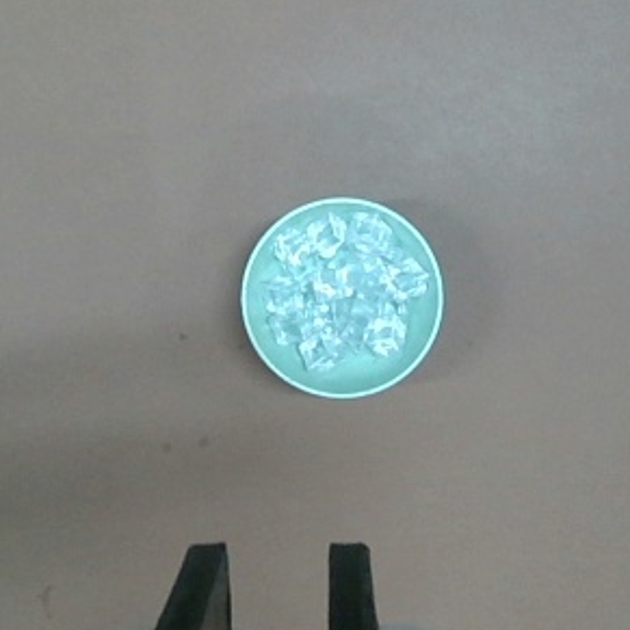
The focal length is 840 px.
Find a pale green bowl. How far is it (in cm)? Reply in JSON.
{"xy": [366, 373], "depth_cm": 57.6}
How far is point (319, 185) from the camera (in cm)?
59.7
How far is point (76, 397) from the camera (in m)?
0.615
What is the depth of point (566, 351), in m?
0.606
